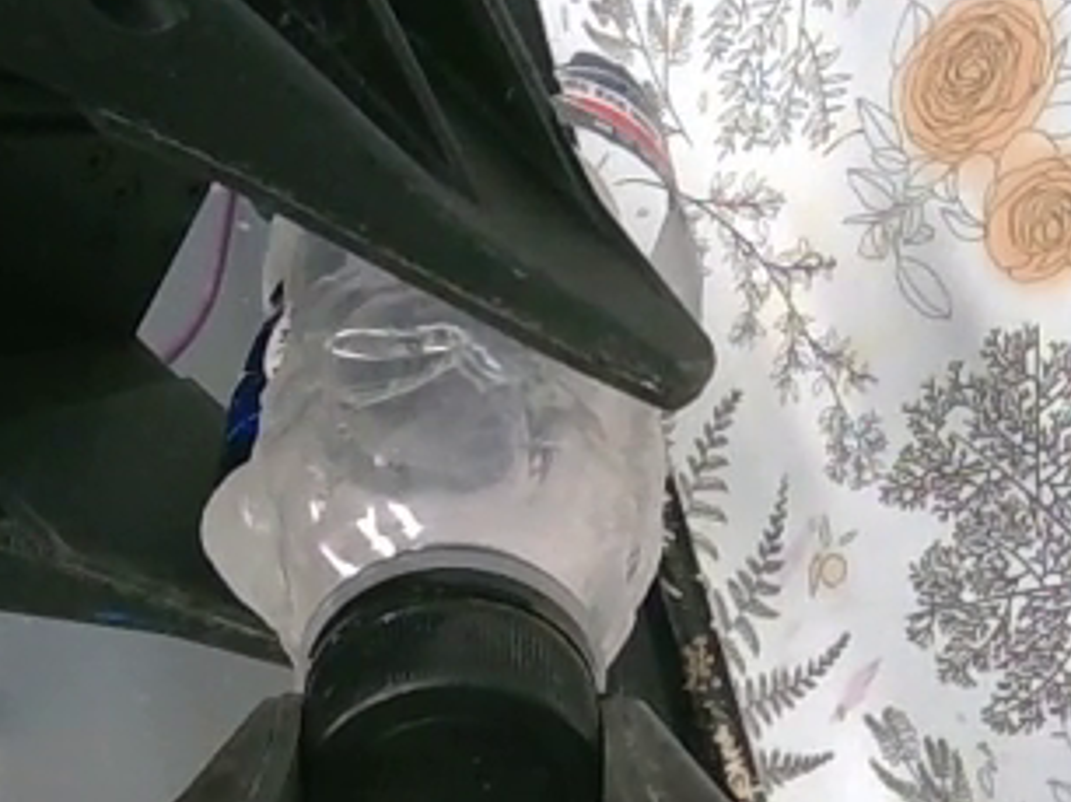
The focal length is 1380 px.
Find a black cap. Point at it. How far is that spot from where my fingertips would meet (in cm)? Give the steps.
Where the fingertips would meet: at (461, 725), depth: about 14.9 cm
Black cap: at (453, 758), depth: about 12.7 cm
Ahead = object depth - fingertip depth = 12.7 - 14.9 = -2.2 cm
Right of the fingertips: about -0.1 cm
Down from the fingertips: about 0.0 cm
Total distance = sqrt(ahead^2 + right^2 + down^2) = sqrt((-2.2)^2 + (-0.1)^2 + 0.0^2) = 2.2 cm
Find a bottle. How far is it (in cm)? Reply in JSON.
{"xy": [439, 499], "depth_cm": 14.8}
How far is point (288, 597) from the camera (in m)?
0.158
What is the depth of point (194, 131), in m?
0.140
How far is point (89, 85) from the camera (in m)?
0.135
